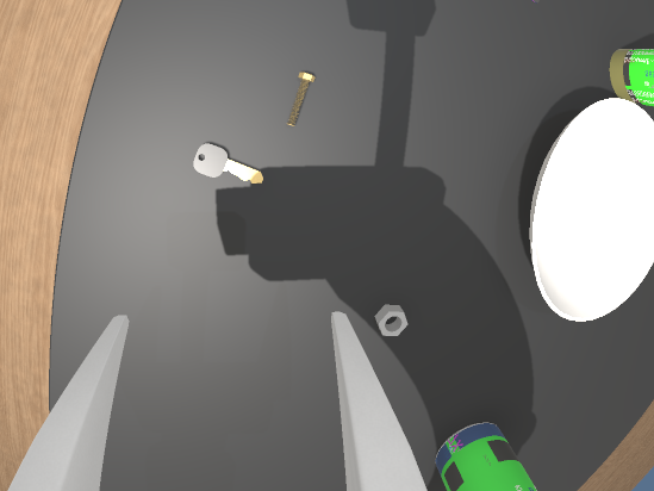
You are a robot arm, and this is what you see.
How far is the nut seen at (393, 325) from the end effector fingertips? -> 16.7 cm.
What distance is the can seen at (489, 488) from the robot's fingertips? -> 27.8 cm.
Is the bolt seen at (299, 95) leftwards compared to the claw? -> No.
Tell me if the tool tip is pointed at the key seen at (223, 163) with no more than 2.6 cm of miss. -> Yes.
